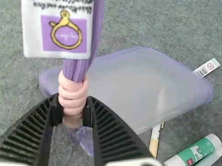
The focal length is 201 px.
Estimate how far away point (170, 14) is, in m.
0.372
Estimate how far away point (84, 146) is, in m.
0.293
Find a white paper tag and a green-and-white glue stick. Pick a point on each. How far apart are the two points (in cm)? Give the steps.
White paper tag: pixel (57, 22), depth ≈ 8.4 cm
Green-and-white glue stick: pixel (193, 154), depth ≈ 26.9 cm
Difference across the image ≈ 20.5 cm
Depth difference = 26.9 − 8.4 = 18.5 cm
Total distance = √(difference across the image² + depth difference²) = √(20.5² + 18.5²) = 27.6 cm
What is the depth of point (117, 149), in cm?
8.6
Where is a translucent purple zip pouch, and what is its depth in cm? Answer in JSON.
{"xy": [140, 86], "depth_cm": 30.3}
